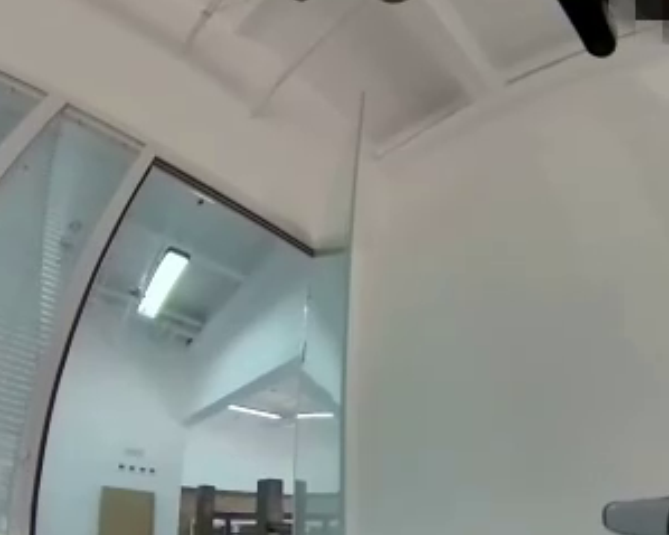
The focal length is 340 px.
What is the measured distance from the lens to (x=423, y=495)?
101.2cm

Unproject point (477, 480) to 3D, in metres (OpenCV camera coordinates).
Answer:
(0.466, 0.698, 0.900)

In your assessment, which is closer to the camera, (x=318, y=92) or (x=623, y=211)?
(x=623, y=211)

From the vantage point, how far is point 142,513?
3.313 metres

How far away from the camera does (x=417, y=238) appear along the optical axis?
1.844m

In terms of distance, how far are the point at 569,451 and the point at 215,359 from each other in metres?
3.667

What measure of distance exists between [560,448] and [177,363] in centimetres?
480.1

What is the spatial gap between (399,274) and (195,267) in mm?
2796

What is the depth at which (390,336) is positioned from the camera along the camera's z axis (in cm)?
158.8

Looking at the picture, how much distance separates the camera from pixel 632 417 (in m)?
0.655

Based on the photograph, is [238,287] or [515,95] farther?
[238,287]

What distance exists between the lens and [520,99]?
1919mm

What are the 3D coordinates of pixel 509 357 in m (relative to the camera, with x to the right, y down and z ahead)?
(0.621, 0.297, 1.073)

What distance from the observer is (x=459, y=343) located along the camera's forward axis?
4.165 feet

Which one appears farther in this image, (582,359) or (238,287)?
(238,287)

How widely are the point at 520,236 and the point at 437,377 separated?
70.6cm

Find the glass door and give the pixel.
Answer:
(336, 392)

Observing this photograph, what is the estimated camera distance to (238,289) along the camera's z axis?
4007 mm
